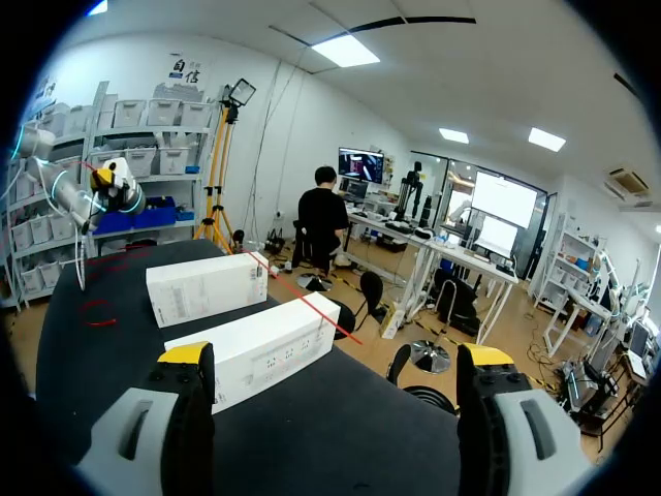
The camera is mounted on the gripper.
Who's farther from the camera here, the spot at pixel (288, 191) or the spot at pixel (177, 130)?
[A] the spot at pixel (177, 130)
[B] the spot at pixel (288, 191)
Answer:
[B]
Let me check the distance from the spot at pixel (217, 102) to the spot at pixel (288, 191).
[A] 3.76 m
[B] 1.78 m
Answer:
[B]
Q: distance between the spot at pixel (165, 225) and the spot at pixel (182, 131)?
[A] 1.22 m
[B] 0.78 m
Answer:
[B]
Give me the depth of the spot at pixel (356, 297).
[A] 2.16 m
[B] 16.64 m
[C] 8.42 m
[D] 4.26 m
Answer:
[A]
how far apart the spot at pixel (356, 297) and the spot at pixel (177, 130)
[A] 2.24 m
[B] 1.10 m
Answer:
[A]
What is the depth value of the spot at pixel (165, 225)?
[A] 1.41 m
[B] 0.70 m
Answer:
[A]
